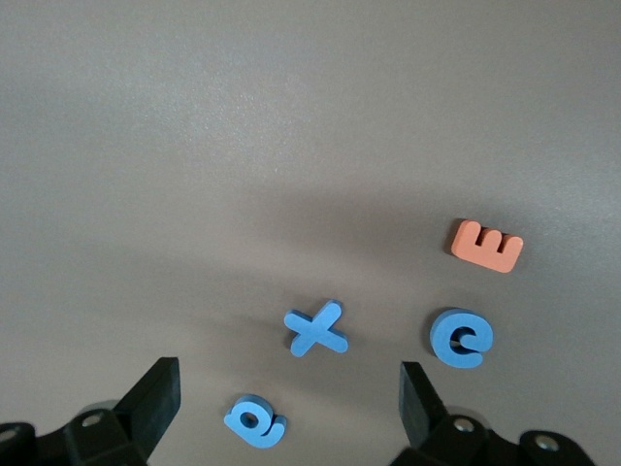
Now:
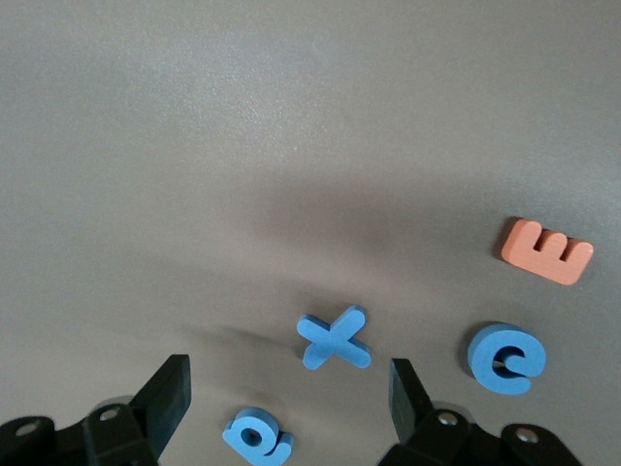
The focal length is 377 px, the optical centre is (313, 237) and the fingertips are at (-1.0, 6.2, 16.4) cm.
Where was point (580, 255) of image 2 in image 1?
[513, 247]
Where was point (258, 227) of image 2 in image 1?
[247, 237]
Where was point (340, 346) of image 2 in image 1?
[321, 335]
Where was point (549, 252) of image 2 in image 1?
[488, 246]
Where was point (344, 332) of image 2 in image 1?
[324, 323]
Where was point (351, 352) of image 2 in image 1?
[331, 340]
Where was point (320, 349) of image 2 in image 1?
[305, 339]
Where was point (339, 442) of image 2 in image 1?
[325, 420]
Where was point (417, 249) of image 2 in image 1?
[382, 249]
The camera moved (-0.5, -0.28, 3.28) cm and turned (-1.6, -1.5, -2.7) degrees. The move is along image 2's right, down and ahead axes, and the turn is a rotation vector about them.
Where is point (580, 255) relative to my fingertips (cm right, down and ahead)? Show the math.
Match in image 1: (513, 247)
Lens distortion: small
Corrected for the turn = (513, 247) rotated by (1.6, 1.5, 2.7) degrees = (525, 246)
Disparity in x = 525 − 580 = -55 px
Pixels from centre = 525 − 313 = 212 px
Depth = (focal length × move right − pixels from centre × move ahead) ÷ disparity = (377 × (-0.5) − 212 × 3.28) ÷ (-55) = (-188.5 − 695.36) ÷ (-55) = -883.86 ÷ (-55) = 16.1 cm
Right of the camera = (x − centre x) × depth ÷ focal length = (580 − 313) × 16.1 ÷ 377 = 11.4 cm
Down from the camera = (y − centre y) × depth ÷ focal length = (255 − 237) × 16.1 ÷ 377 = 0.8 cm
Offset = (right, down, depth) − fingertips = (11.4, 0.8, 16.1) − (-1.0, 6.2, 16.4) = (12.4, -5.4, -0.3) cm
Between the fingers? no
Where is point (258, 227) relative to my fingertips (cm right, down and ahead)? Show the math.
Match in image 1: (247, 237)
Lens distortion: small
Corrected for the turn = (247, 237) rotated by (1.6, 1.5, 2.7) degrees = (257, 224)
Disparity in y = 224 − 227 = -3 px, too small to triangulate
Depth by eye ≈ 17.4 cm
Right of the camera = (x − centre x) × depth ÷ focal length = (258 − 313) × 17.4 ÷ 377 = -2.5 cm
Down from the camera = (y − centre y) × depth ÷ focal length = (227 − 237) × 17.4 ÷ 377 = -0.5 cm
Offset = (right, down, depth) − fingertips = (-2.5, -0.5, 17.4) − (-1.0, 6.2, 16.4) = (-1.5, -6.7, 1.0) cm
Between the fingers? no
